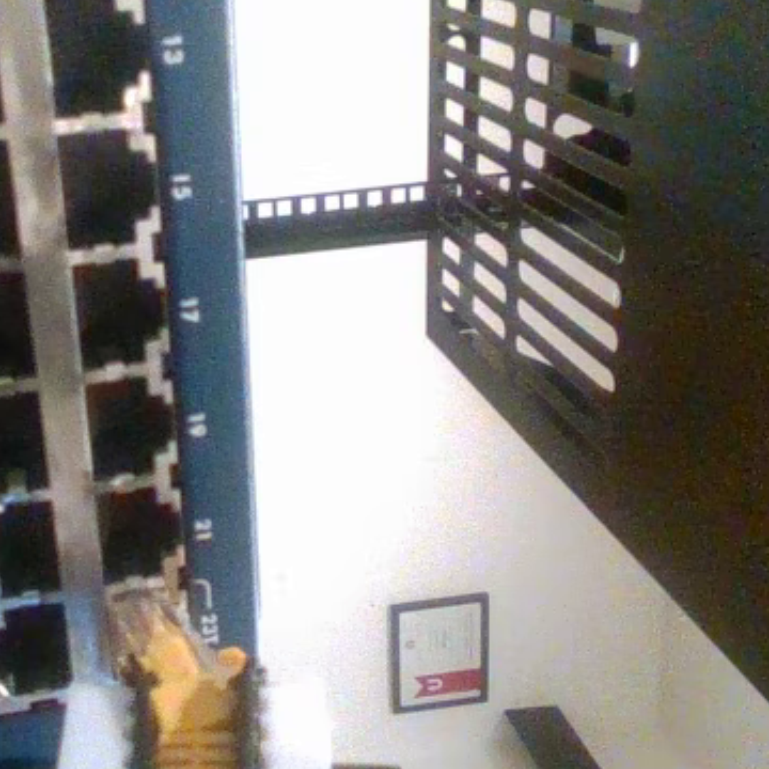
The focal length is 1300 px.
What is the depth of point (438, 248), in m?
0.609
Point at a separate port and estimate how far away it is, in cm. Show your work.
Pixel: (120, 306)
Opposite edges: (116, 264), (127, 361)
Apparent size = √((127 - 116)² + (361 - 264)²) = 98 px
Physical size ≈ 1.1 cm
Depth = focal length × physical size / apparent size = 1300 × 1.1 / 98 = 14.6 cm
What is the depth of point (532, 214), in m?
0.472
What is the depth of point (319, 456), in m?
4.339
